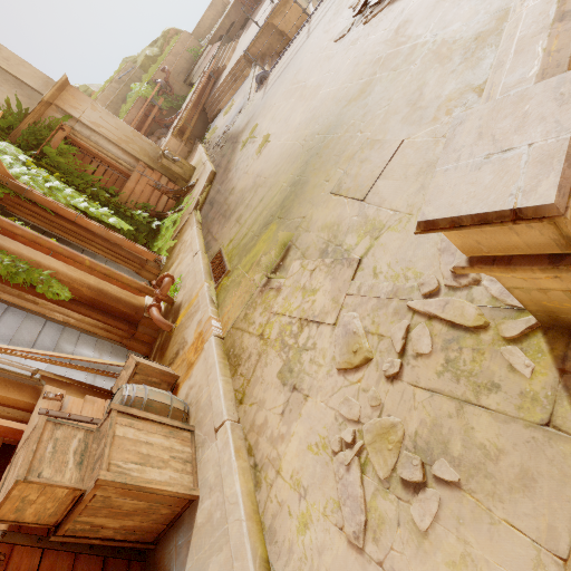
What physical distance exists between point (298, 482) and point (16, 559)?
255 centimetres

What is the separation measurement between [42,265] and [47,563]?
4.57 meters

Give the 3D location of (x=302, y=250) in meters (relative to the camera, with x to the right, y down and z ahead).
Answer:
(0.23, -0.46, 4.58)

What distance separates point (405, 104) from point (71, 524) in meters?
5.61

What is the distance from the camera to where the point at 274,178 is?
6591mm

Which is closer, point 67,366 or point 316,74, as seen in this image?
point 67,366

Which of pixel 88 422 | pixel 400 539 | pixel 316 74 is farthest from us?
pixel 316 74

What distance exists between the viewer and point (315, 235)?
4515 millimetres

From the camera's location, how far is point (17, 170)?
27.0 ft

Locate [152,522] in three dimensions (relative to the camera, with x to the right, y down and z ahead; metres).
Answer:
(-1.30, 2.32, 3.62)

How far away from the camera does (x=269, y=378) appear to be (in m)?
3.87

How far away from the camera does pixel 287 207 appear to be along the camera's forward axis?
5566 mm

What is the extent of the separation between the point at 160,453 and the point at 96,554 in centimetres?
106

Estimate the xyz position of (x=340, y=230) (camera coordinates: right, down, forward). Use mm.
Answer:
(648, -648, 4120)

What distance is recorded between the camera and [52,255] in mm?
6812

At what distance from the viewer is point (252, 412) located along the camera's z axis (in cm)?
383

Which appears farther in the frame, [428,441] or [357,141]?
[357,141]

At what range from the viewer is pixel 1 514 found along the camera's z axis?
3142 millimetres

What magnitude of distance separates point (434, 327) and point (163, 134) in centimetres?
1827

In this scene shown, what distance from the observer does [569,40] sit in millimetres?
1365

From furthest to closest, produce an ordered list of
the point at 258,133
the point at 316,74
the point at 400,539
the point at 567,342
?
the point at 258,133
the point at 316,74
the point at 400,539
the point at 567,342

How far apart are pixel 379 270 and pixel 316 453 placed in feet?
5.48

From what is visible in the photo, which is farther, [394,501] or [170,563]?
[170,563]
